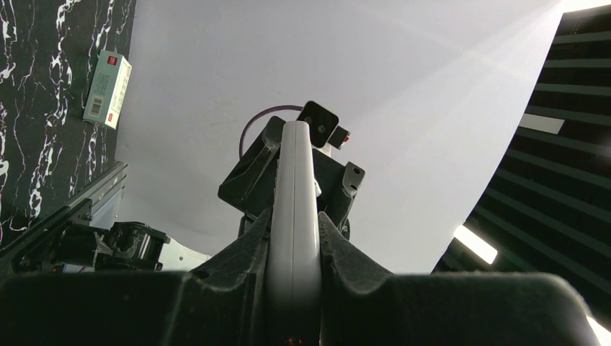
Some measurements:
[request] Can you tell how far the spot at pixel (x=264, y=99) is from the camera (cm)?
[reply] 73.3 cm.
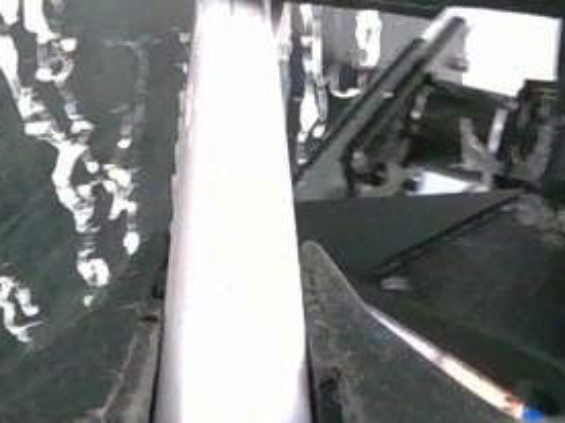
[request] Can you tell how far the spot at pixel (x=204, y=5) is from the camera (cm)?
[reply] 17.4 cm.
